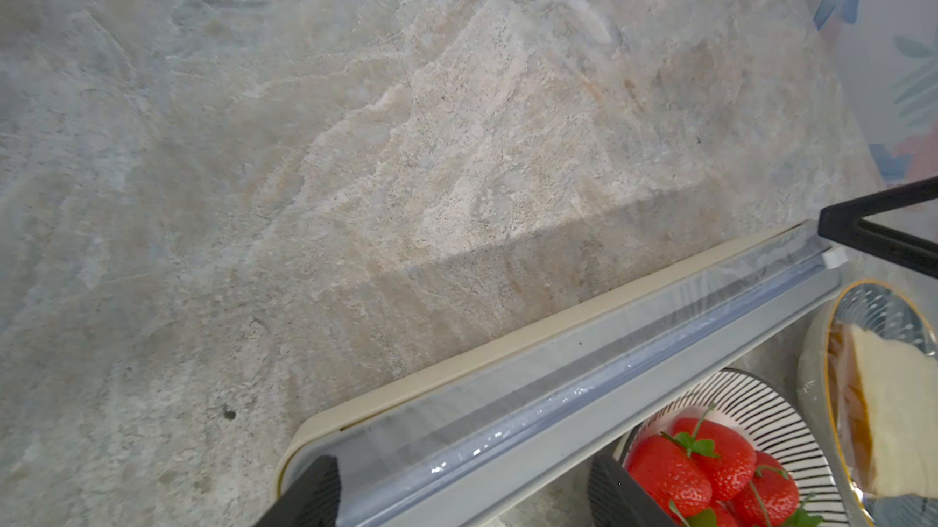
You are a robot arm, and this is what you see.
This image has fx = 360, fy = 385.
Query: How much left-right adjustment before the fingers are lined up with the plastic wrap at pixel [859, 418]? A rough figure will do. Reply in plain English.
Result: The lateral shift required before the jaws line up with the plastic wrap at pixel [859, 418] is 29 cm to the right.
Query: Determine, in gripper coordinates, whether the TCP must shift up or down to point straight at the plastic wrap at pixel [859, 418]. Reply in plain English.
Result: To aim directly at the plastic wrap at pixel [859, 418], the end effector must shift, in its own frame, down.
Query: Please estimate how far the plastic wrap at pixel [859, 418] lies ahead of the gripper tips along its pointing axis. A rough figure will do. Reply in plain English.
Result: Measured along the approach axis, the fingertips are short of the plastic wrap at pixel [859, 418] by 12 cm.
